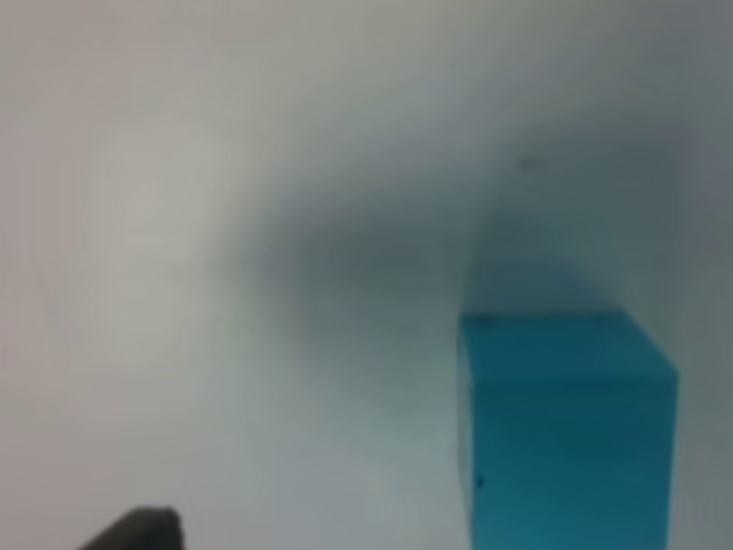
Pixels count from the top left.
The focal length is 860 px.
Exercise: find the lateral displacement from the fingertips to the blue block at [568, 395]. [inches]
0.6in right, approximately.
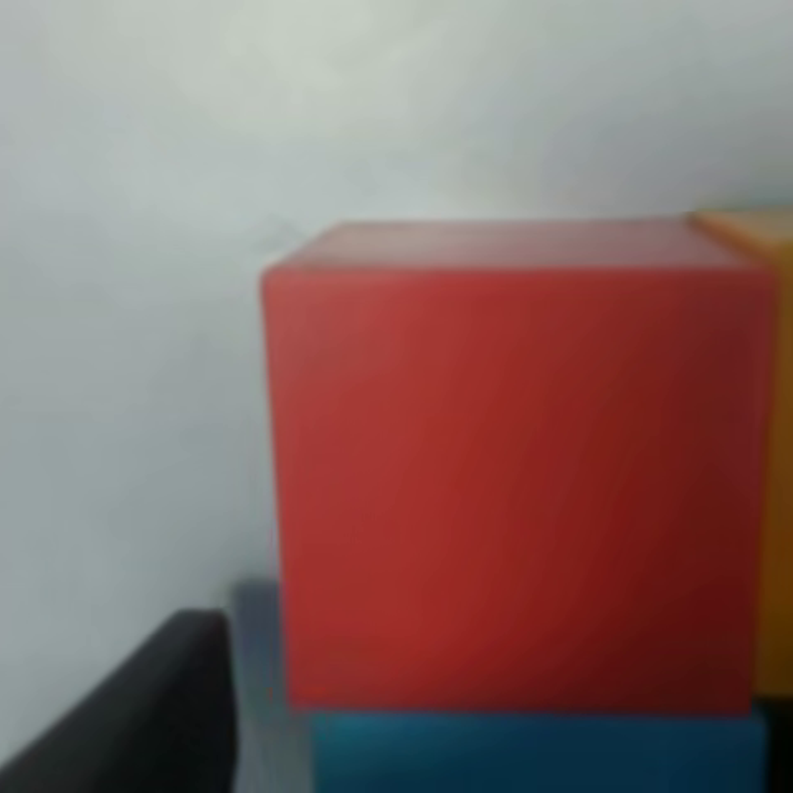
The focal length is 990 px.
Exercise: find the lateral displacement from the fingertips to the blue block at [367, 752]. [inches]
0.4in left, approximately.
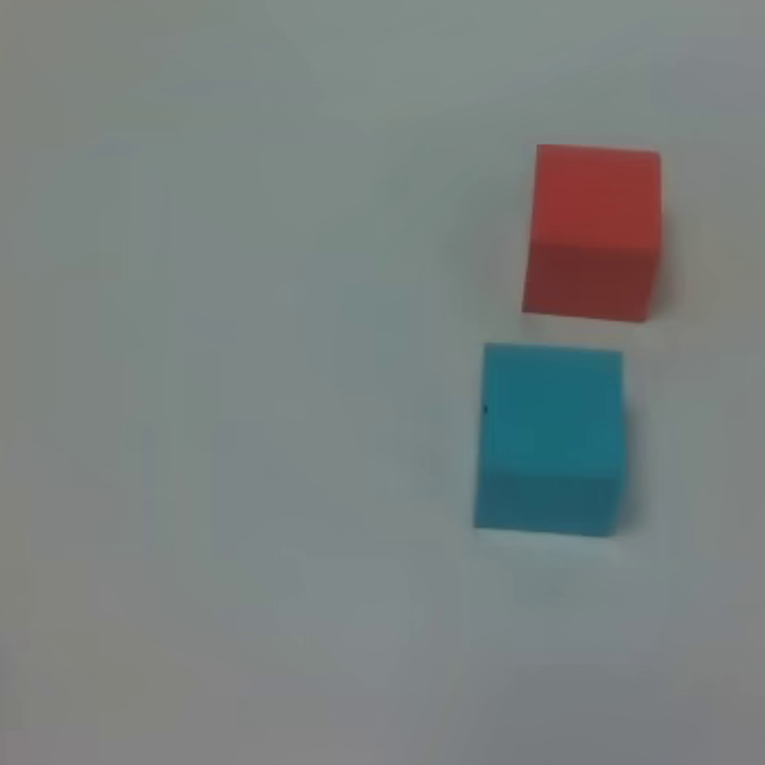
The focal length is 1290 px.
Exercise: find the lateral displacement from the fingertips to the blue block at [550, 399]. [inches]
1.8in right, approximately.
